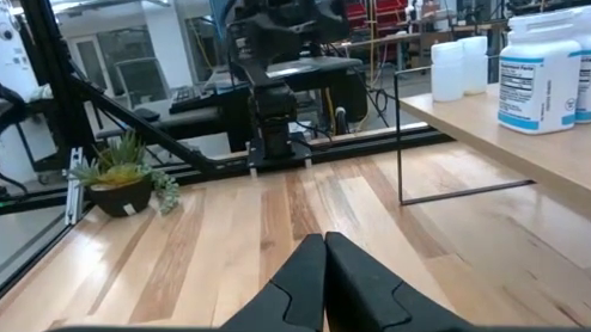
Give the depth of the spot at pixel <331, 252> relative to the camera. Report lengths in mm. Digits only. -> 91
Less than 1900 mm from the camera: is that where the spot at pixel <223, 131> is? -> yes
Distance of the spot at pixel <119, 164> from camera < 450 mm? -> no
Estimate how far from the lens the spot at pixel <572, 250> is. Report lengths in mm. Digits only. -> 392
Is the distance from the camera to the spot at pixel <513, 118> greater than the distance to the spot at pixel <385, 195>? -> no
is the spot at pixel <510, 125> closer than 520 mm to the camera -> yes
